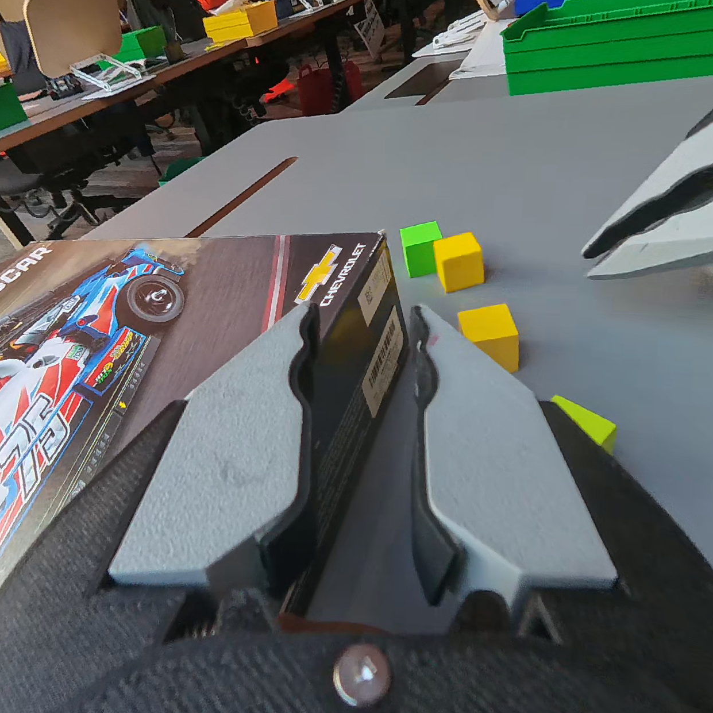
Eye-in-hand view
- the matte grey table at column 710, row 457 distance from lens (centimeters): 17.7
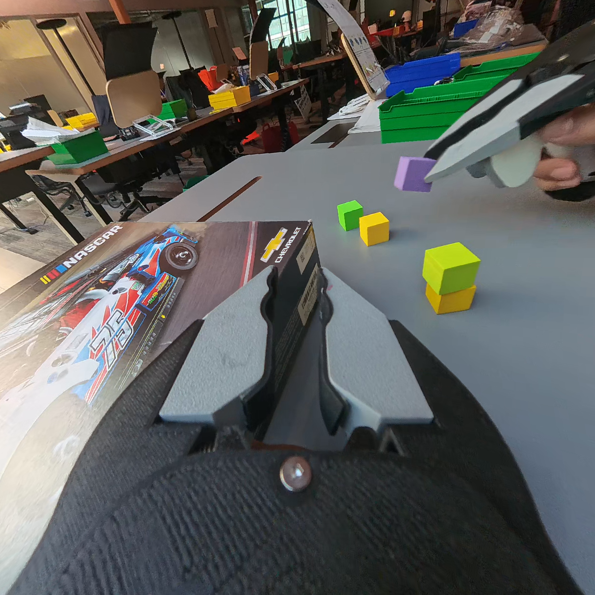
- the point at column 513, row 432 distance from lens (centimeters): 14.5
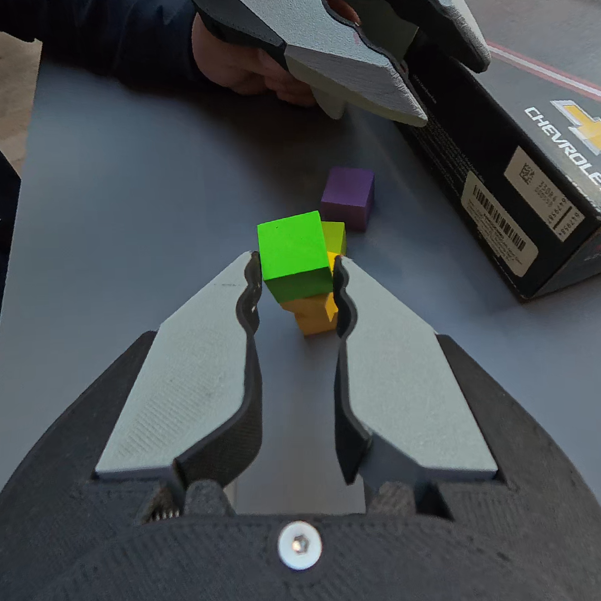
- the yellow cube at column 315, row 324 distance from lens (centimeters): 18.8
